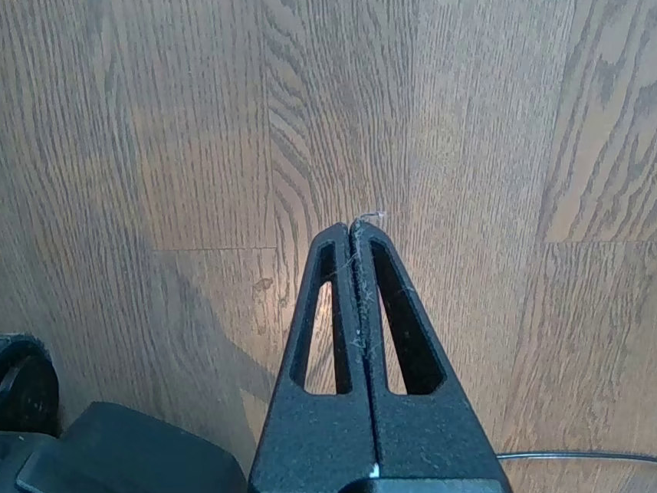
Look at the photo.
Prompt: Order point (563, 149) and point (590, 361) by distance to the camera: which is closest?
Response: point (563, 149)

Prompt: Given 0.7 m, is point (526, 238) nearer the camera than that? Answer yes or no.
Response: yes

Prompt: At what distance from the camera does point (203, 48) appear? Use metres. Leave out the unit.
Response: 0.410

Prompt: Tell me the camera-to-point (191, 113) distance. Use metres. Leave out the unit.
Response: 0.431

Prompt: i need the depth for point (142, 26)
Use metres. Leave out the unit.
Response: 0.403

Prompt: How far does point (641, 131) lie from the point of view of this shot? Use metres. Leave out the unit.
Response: 0.439

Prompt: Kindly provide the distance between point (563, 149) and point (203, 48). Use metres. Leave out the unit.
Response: 0.322

